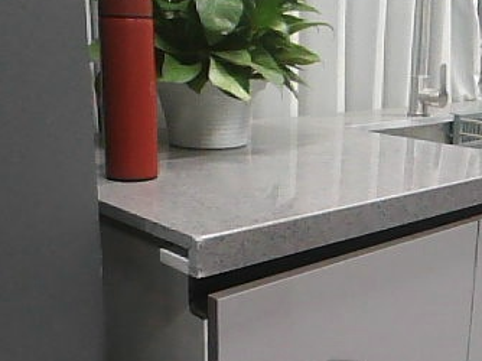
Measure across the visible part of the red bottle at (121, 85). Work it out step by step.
True size ≈ 7.1 cm
Edge pixels: (102, 86), (157, 84)
Size in pixels = √((157 - 102)² + (86 - 84)²) = 55 px
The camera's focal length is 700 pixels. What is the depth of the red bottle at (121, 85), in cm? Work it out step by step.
Distance from the camera = focal length × true size / size in pixels = 700 × 7.1 / 55 = 90.4 cm
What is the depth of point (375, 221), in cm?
89.8
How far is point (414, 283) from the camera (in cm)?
96.8
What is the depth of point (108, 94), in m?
0.933
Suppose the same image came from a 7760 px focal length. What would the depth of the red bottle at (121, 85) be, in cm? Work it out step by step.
Distance from the camera = focal length × true size / size in pixels = 7760 × 7.1 / 55 = 1001.7 cm
